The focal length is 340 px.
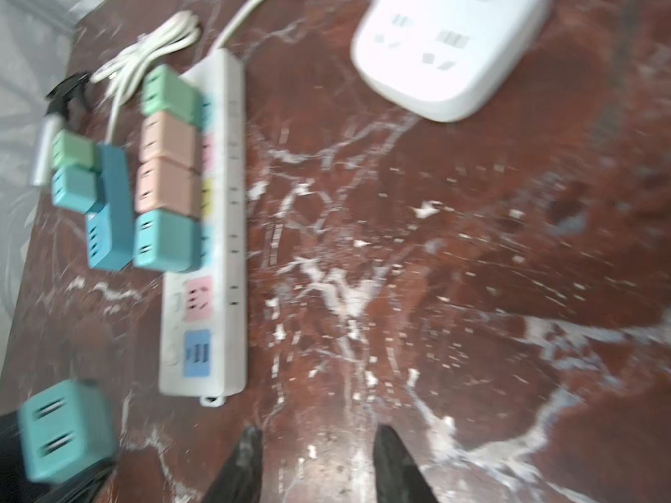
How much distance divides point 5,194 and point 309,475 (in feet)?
2.49

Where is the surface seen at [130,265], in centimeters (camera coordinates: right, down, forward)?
(-25.1, 1.6, 39.6)

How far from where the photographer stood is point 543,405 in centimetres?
18.2

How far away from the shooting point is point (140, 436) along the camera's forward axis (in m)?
0.34

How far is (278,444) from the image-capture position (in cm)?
25.5

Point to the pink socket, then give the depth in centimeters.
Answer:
[197, 298], 28.1 centimeters

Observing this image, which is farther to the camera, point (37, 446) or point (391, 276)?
point (391, 276)

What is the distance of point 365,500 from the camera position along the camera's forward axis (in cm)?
21.7

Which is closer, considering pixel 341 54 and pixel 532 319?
pixel 532 319

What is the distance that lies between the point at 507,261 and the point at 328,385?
5.51 inches

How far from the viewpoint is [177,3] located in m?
0.44

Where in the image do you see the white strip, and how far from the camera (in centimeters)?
(233, 236), 29.0 centimeters

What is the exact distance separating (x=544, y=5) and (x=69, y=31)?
87.9 centimetres

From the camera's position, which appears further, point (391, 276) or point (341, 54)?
point (341, 54)

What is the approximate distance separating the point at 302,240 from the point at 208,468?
20.0cm

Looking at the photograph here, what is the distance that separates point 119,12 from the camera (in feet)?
1.75

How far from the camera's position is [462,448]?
196mm

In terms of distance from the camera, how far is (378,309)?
0.23 meters

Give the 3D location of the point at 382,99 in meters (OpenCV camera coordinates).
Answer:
(0.035, -0.109, 0.259)
